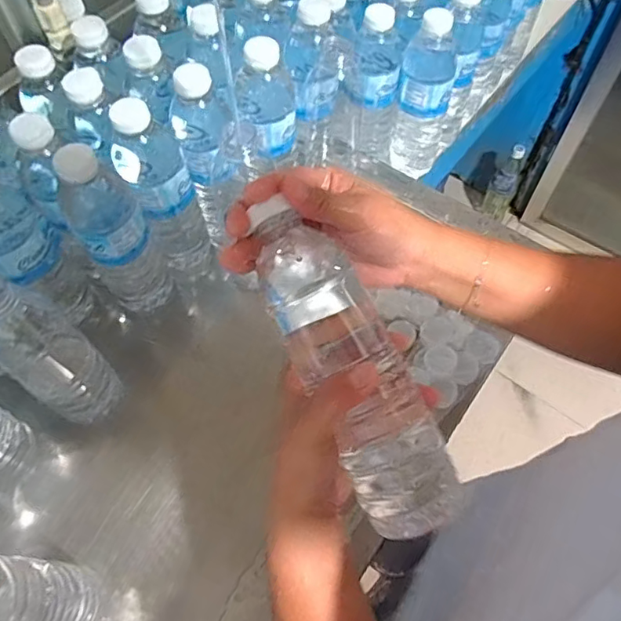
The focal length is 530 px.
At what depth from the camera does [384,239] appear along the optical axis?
34.0 cm

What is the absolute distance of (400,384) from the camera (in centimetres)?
31.4

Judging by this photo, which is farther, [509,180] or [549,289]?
[509,180]

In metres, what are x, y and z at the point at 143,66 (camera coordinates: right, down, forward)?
(-0.148, -0.216, 0.473)

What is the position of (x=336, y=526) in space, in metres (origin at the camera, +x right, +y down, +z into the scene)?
(0.016, 0.131, 0.325)

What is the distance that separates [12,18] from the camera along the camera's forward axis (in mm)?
606

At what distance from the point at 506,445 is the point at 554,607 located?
1.237 m

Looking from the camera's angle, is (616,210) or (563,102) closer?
(563,102)

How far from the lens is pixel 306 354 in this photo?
1.140ft

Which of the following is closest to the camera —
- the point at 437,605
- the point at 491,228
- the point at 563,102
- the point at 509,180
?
the point at 437,605

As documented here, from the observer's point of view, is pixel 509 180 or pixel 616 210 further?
pixel 616 210

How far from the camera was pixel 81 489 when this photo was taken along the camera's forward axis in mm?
485

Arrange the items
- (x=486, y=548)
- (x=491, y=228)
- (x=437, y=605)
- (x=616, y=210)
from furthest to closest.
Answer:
1. (x=616, y=210)
2. (x=491, y=228)
3. (x=437, y=605)
4. (x=486, y=548)

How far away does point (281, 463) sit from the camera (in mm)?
299

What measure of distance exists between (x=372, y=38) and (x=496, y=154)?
3.914 ft

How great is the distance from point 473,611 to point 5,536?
0.404 meters

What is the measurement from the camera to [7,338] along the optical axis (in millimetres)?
379

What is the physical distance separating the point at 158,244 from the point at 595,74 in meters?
1.225

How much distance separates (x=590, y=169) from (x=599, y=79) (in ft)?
1.819

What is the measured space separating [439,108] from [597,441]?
43.2 cm

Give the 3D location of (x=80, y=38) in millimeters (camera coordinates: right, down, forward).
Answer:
(-210, -249, 487)

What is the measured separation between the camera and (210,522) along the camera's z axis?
18.88 inches

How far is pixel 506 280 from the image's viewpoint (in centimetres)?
36.5
